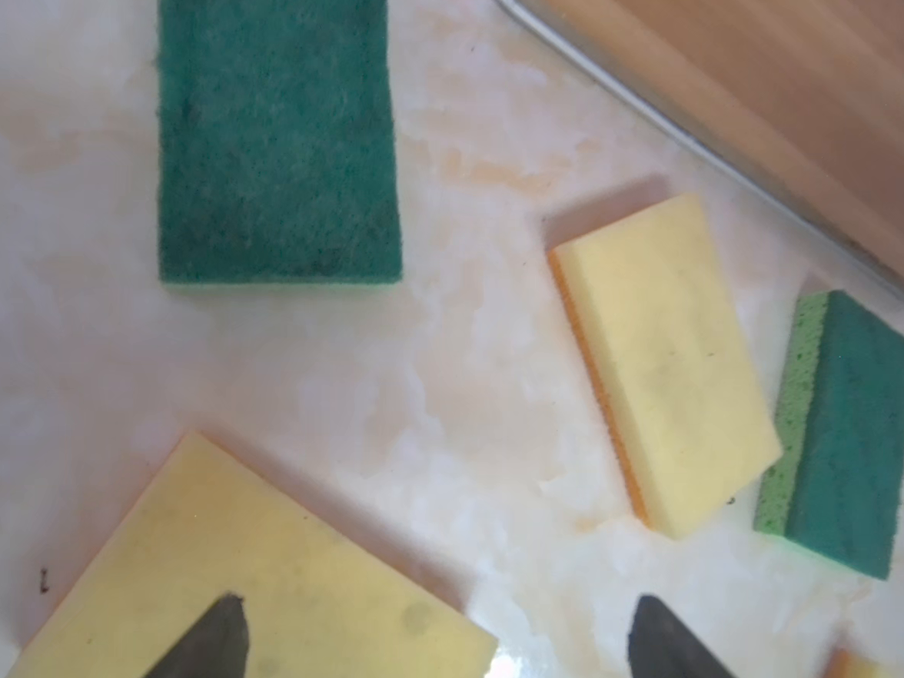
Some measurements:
- For the yellow sponge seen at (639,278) to be deleted by the crop, which half of the frame should be trimmed off, right or left?
- Right.
- If you stood where the camera is, facing the same way, which way, left or right, would you turn your head to look straight at the yellow sponge?
- Right.
